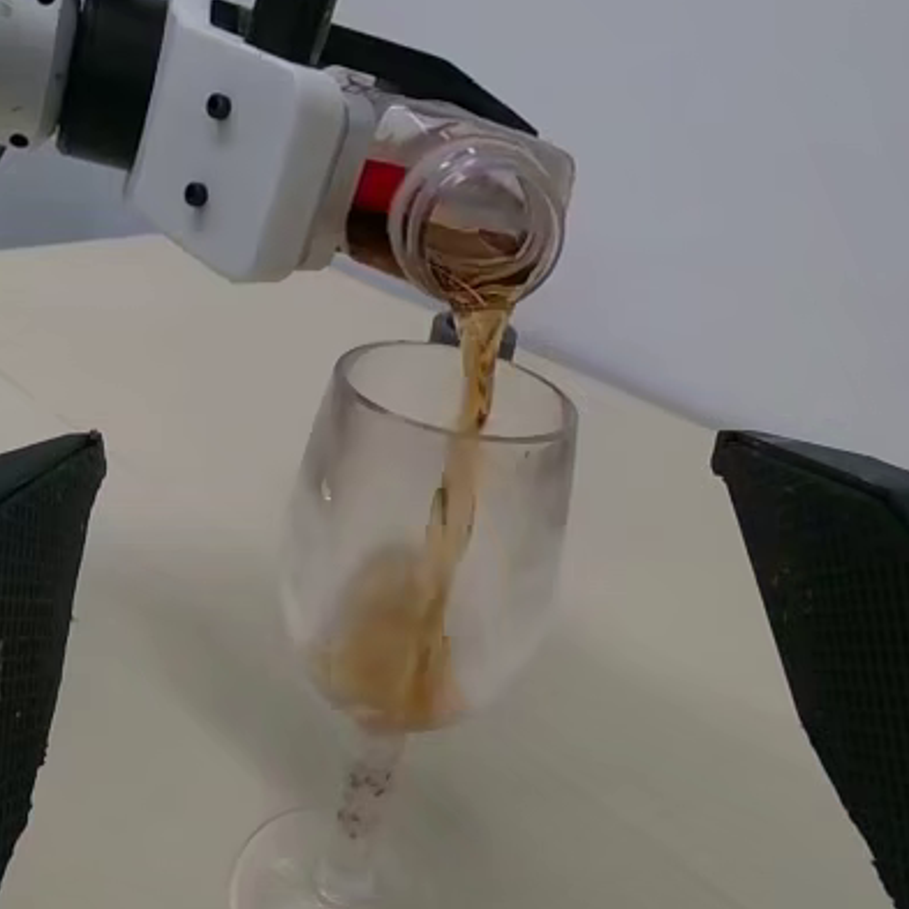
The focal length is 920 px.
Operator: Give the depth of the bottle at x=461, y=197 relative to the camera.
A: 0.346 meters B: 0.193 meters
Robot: B
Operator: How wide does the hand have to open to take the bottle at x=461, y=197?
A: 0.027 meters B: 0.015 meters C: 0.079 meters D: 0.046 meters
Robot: D
